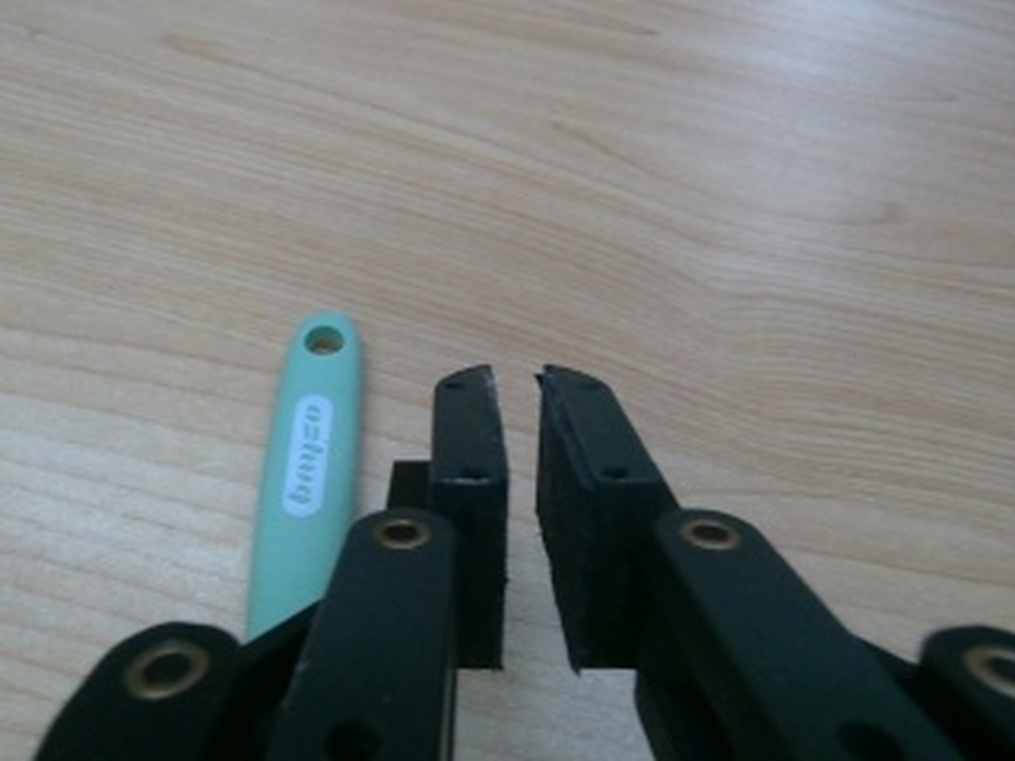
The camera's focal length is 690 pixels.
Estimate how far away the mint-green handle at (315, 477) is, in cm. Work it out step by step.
Real size ≈ 1.7 cm
Edge pixels: (265, 470), (356, 483)
Size in pixels = √((356 − 265)² + (483 − 470)²) = 92 px
Distance from the camera = focal length × real size / size in pixels = 690 × 1.7 / 92 = 12.8 cm
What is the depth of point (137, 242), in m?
0.160
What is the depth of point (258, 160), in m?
0.177
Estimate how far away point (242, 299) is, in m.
0.154
